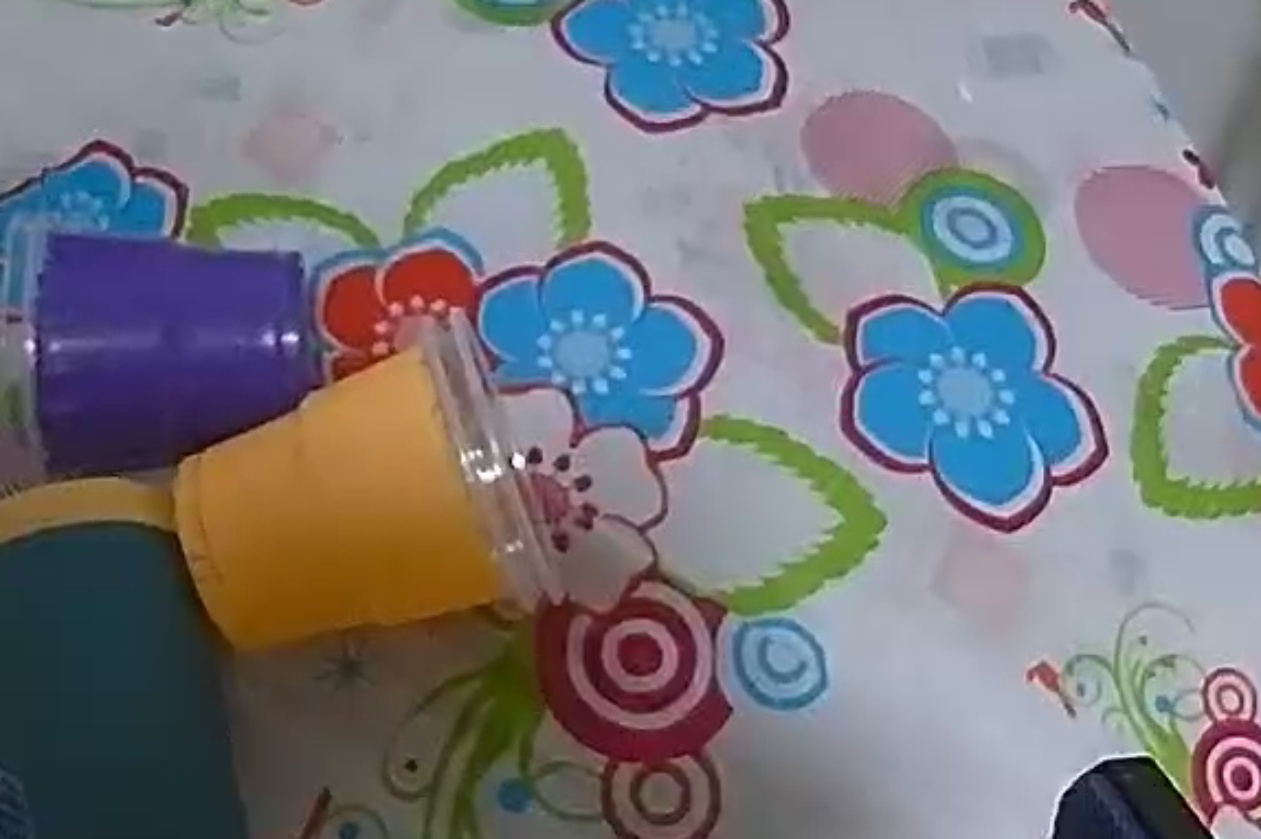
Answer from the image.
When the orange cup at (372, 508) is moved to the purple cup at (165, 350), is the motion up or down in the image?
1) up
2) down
1
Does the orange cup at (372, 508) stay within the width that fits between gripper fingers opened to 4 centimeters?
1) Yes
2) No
2
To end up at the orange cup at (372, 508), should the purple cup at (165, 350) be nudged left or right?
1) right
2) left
1
